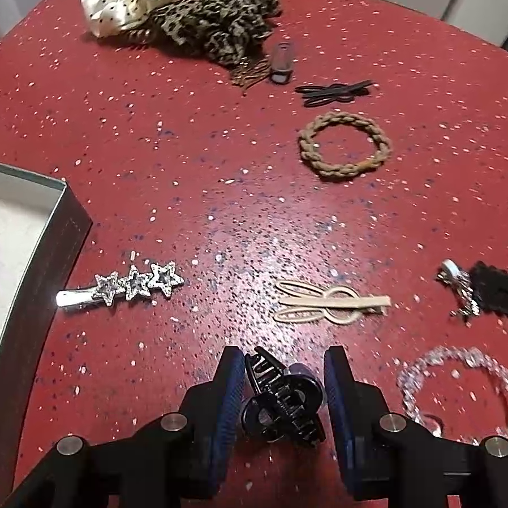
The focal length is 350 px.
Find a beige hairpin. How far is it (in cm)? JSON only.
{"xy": [310, 302], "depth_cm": 16.3}
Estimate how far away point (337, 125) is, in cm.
21.1
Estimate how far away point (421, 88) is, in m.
0.245
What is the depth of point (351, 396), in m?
0.091
